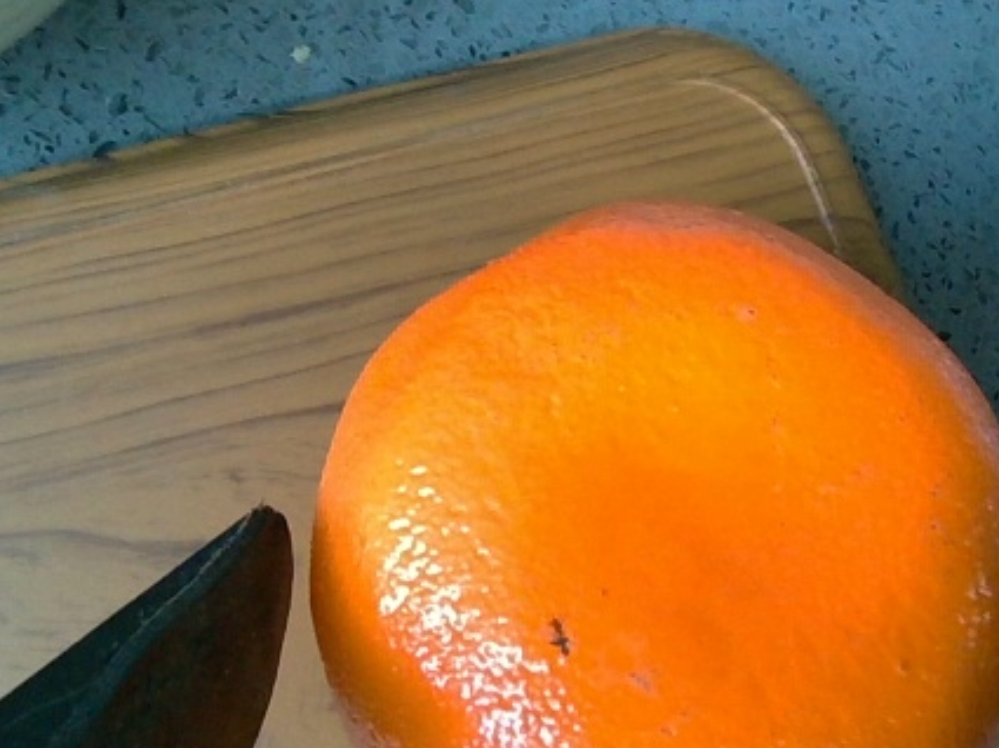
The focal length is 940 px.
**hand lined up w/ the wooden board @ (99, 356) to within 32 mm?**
no

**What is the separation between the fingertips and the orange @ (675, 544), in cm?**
~2.6 cm

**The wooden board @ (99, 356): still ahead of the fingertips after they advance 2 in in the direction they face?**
no

